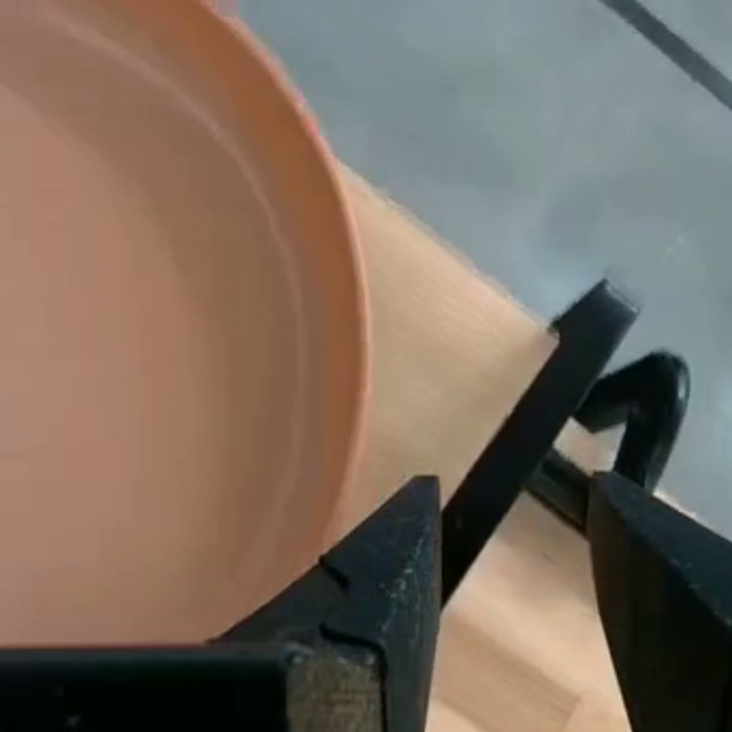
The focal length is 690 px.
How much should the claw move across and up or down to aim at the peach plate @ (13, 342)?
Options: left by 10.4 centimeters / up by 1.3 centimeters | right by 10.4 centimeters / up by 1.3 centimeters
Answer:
left by 10.4 centimeters / up by 1.3 centimeters
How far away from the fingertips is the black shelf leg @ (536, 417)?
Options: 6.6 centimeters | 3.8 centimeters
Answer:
3.8 centimeters
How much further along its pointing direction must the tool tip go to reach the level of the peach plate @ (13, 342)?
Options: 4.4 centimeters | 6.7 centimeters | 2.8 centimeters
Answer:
4.4 centimeters
